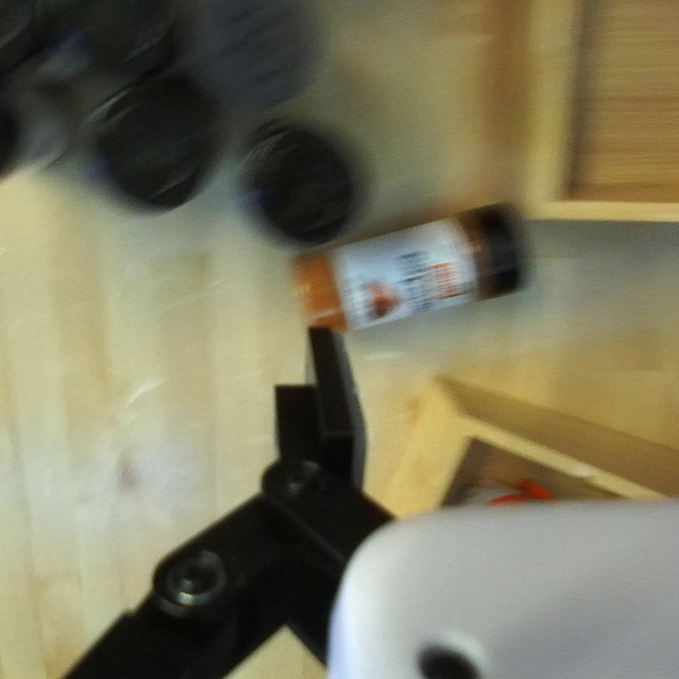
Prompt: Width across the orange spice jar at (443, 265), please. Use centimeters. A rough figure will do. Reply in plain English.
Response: The orange spice jar at (443, 265) is roughly 4 centimeters across.

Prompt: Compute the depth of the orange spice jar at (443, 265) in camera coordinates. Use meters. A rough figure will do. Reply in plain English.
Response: The orange spice jar at (443, 265) appears at a camera distance of 0.32 meters.

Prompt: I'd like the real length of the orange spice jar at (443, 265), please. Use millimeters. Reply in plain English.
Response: The span of the orange spice jar at (443, 265) along its longest direction is 105 millimeters.

